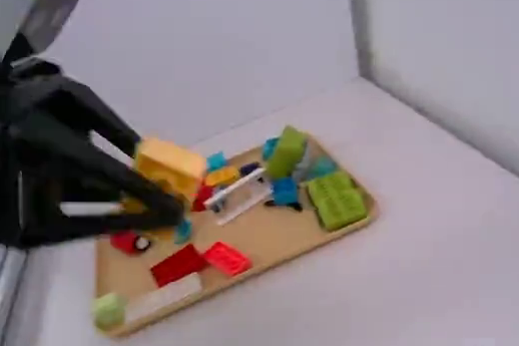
For my lab report, what is the width of the bright red plastic block at pixel (225,259)? Answer in a sentence. -> The true width of the bright red plastic block at pixel (225,259) is 36 mm.
If you measured the dark red plastic block at pixel (177,265) with a tape, what would you get along its longest side? Answer in a sentence. -> Taking its longest dimension, the dark red plastic block at pixel (177,265) measures about 64 mm.
what is distance of the dark red plastic block at pixel (177,265) to the camera
Answer in a sentence. -> The dark red plastic block at pixel (177,265) is at a depth of 492 mm.
